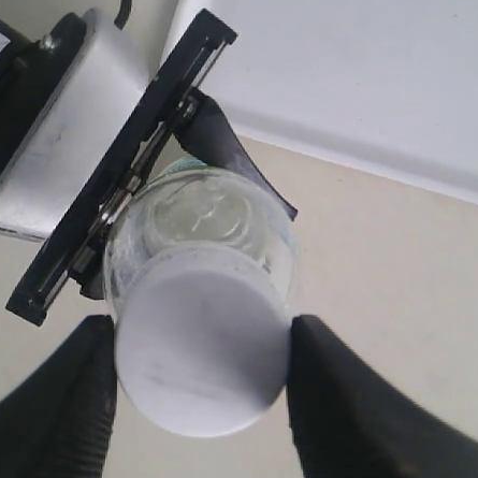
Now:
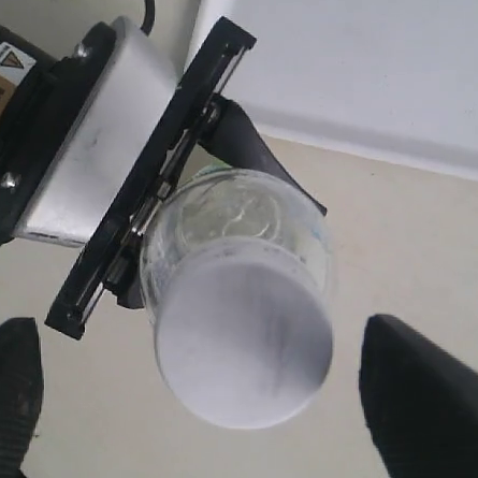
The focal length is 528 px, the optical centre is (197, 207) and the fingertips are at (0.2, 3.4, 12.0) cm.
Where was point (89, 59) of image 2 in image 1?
[57, 52]
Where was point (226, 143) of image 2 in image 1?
[200, 139]
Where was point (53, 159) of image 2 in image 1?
[14, 153]
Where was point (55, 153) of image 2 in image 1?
[17, 146]
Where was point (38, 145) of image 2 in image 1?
[0, 136]
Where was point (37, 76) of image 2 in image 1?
[8, 58]
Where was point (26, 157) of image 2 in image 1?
out of view
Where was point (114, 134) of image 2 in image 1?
[80, 130]
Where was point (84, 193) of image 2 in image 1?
[46, 189]
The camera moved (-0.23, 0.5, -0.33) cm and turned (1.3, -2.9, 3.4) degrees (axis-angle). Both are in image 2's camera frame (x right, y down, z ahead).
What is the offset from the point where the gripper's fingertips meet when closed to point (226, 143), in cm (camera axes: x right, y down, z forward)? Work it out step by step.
Match in image 1: (200, 139)
Lens distortion: small
Without the rotation = (200, 139) rotated by (-1.3, 2.9, -3.4) degrees = (223, 150)
Parallax in y = 150 - 143 = 7 px, too small to triangulate
Estimated depth ~ 23.6 cm
Right of the camera = (x - centre x) * depth / focal length = (226 - 197) * 23.6 / 528 = 1.3 cm
Down from the camera = (y - centre y) * depth / focal length = (143 - 207) * 23.6 / 528 = -2.9 cm
From the fingertips = (right, down, depth) - fingertips = (1.3, -2.9, 23.6) - (0.2, 3.4, 12.0) = (1.1, -6.3, 11.6) cm
Is that point where the fingertips would close? no
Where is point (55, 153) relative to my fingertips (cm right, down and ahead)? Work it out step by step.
Match in image 1: (17, 146)
Lens distortion: small
Without the rotation = (17, 146) rotated by (-1.3, 2.9, -3.4) degrees = (44, 169)
Parallax in y = 169 - 153 = 16 px
Pixels from centre = 169 - 207 = -38 px
Depth = (focal length * move down - pixels from centre * move ahead) / parallax = (528 * 0.5 - (-38) * (-0.33)) / 16 = (264 - 12.54) / 16 = 251.46 / 16 = 15.7 cm
Right of the camera = (x - centre x) * depth / focal length = (55 - 197) * 15.7 / 528 = -4.2 cm
Down from the camera = (y - centre y) * depth / focal length = (153 - 207) * 15.7 / 528 = -1.6 cm
From the fingertips = (right, down, depth) - fingertips = (-4.2, -1.6, 15.7) - (0.2, 3.4, 12.0) = (-4.4, -5.0, 3.7) cm
Is that point where the fingertips would close? no
